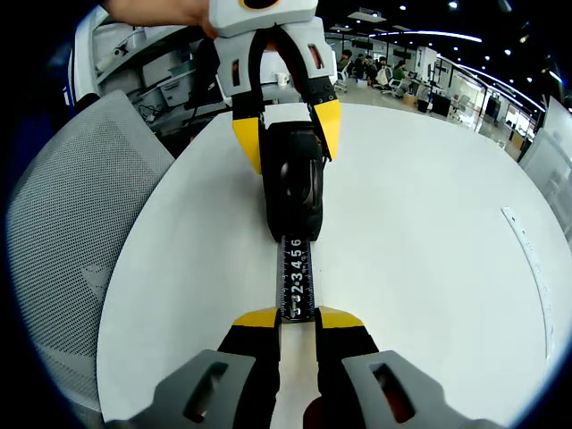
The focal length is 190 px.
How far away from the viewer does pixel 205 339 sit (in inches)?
4.31

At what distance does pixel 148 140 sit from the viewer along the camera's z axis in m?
0.25

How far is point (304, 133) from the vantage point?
0.427ft

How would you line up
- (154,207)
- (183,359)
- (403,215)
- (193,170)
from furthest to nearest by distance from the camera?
(193,170), (154,207), (403,215), (183,359)

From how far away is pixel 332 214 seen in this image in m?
0.18

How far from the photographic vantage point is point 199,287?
0.455ft

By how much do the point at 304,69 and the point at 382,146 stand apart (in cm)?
21.6

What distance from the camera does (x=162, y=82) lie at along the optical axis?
83.5cm

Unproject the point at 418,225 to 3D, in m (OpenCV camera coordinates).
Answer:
(0.131, 0.007, 0.167)

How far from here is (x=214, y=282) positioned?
0.464ft

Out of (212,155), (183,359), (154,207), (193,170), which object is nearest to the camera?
(183,359)

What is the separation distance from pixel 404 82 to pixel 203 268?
546.5cm

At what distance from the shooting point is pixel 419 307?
0.12 m

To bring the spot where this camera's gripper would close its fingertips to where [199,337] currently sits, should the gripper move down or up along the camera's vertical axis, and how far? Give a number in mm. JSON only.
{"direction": "down", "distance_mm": 27}

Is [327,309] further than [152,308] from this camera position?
No

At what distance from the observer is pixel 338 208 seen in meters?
0.19

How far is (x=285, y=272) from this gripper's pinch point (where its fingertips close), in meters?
0.03

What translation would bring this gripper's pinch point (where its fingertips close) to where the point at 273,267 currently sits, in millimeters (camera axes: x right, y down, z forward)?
(-19, -23, 24)

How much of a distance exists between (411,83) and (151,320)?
17.989 feet

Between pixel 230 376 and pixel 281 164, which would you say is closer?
pixel 230 376

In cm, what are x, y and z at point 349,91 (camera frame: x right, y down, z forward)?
(134.6, -306.3, 366.4)

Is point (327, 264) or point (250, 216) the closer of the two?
point (327, 264)

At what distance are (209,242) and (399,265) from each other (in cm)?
17.3

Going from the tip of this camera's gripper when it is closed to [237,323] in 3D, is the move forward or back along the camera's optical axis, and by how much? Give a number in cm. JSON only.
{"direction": "back", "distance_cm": 4.3}

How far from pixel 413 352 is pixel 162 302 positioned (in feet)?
0.68

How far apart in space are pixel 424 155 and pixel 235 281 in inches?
13.59

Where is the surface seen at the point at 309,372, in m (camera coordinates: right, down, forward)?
(0.011, 0.100, 0.094)
